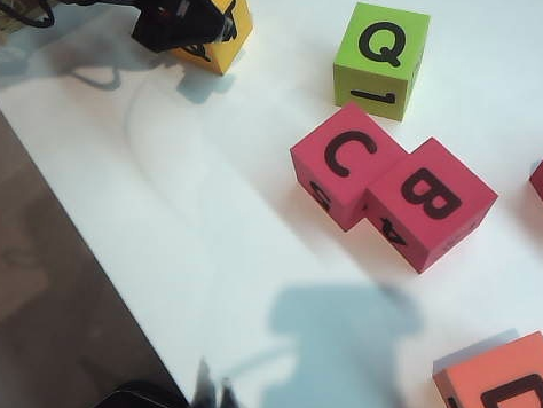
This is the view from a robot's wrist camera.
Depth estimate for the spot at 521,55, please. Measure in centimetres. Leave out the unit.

37.6

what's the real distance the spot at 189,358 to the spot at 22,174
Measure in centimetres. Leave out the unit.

113.6

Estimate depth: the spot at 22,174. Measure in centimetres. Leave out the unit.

130.1

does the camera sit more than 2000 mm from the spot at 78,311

no

